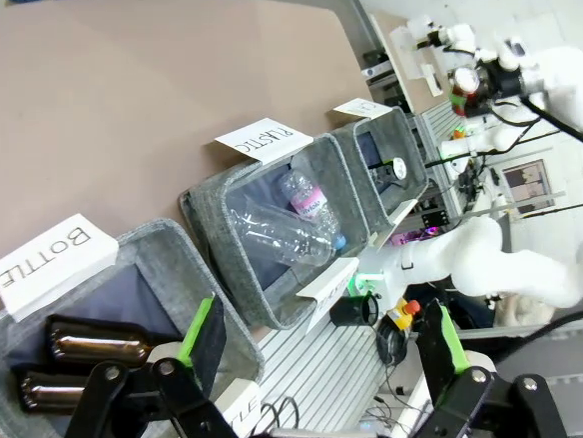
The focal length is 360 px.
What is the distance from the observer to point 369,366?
994mm

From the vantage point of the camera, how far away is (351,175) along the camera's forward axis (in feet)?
2.295

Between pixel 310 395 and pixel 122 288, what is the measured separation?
22.63 inches

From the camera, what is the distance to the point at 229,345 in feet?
1.429

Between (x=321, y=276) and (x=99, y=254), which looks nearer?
(x=99, y=254)

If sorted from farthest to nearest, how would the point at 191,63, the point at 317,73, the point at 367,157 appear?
the point at 367,157 > the point at 317,73 > the point at 191,63

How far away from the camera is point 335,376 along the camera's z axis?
0.876m

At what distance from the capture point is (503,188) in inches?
97.22

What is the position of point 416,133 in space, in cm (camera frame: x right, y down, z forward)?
(72.4, -49.6, 197.7)

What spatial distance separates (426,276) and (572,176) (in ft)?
8.510

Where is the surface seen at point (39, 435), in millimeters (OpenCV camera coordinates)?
(-278, 235, 275)

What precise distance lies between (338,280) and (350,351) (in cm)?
44.9

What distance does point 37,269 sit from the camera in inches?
11.49

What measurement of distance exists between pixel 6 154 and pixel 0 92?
0.272 ft

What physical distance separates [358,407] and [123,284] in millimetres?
794

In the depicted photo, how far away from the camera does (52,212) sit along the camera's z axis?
1.187 ft

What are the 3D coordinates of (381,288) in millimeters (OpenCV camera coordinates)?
(248, 191, 964)

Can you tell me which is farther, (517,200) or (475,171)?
(517,200)

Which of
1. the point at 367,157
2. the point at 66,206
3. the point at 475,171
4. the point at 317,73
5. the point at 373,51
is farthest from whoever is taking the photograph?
the point at 373,51

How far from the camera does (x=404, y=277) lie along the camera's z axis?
0.919m

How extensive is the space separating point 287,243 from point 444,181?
1496 mm

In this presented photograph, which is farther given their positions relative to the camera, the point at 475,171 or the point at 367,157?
the point at 475,171

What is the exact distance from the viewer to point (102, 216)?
410 mm
